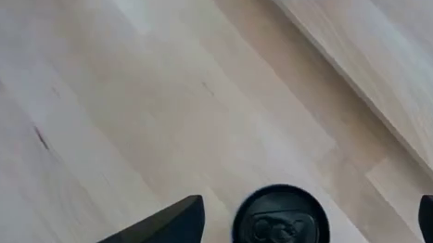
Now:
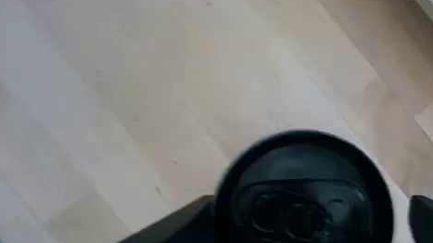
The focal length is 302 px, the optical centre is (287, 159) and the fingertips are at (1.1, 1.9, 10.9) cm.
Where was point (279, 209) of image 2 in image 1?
[268, 227]
